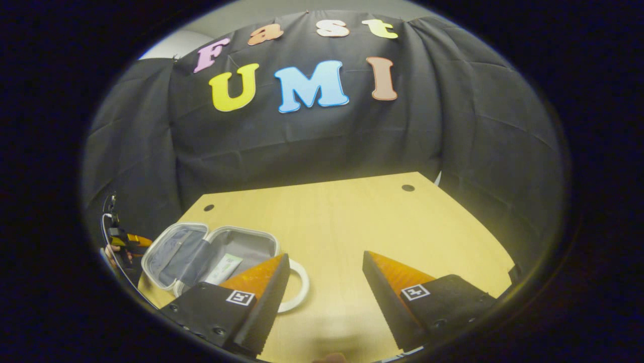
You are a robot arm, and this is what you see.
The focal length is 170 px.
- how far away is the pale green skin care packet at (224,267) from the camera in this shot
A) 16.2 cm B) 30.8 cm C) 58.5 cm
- B
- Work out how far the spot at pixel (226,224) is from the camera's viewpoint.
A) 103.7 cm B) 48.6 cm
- B
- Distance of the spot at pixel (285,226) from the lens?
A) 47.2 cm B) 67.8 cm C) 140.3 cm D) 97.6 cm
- A
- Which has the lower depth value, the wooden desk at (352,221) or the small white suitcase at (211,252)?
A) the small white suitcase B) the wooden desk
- A
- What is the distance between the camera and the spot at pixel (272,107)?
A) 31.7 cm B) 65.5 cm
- B
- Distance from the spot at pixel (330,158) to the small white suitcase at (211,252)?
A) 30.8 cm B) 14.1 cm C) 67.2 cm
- C
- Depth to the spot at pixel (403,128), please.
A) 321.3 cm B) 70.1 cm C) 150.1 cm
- B
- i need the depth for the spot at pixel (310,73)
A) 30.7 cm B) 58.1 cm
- B
